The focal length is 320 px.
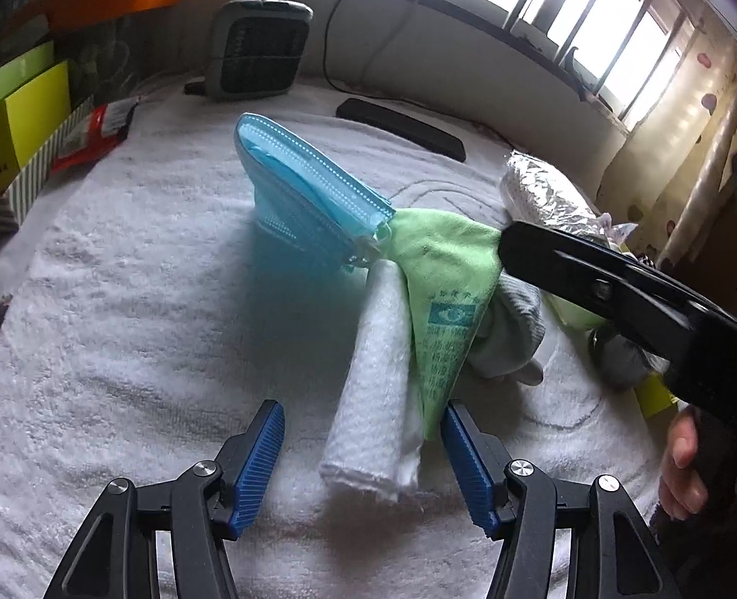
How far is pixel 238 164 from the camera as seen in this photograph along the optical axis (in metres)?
0.21

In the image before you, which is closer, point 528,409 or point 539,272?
point 539,272

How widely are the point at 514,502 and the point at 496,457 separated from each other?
1.7 cm

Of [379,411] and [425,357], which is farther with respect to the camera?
[425,357]

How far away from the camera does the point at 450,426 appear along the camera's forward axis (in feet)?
0.34

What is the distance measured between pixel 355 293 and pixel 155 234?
12.5cm

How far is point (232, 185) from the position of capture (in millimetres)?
195

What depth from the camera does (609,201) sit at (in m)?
0.63

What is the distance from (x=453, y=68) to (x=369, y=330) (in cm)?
57.2

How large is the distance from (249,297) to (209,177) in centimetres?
11.2

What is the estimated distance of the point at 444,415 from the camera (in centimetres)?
11.3

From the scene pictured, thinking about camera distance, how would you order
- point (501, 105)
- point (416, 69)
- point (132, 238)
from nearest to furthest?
point (132, 238), point (416, 69), point (501, 105)

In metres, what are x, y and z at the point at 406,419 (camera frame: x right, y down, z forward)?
(0.014, 0.043, 0.107)

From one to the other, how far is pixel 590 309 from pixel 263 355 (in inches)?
5.02

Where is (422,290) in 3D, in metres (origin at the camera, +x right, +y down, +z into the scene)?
(0.023, -0.004, 0.131)

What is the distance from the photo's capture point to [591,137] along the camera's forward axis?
0.55m

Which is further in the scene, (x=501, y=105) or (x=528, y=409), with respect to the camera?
(x=501, y=105)

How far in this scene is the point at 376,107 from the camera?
0.36 meters

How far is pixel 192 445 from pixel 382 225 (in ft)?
0.42

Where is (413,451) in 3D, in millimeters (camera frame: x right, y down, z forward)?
(17, 56, 107)

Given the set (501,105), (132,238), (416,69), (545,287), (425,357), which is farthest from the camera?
(501,105)

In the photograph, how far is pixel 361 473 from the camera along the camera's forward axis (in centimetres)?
8.6

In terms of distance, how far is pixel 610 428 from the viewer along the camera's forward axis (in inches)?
6.85
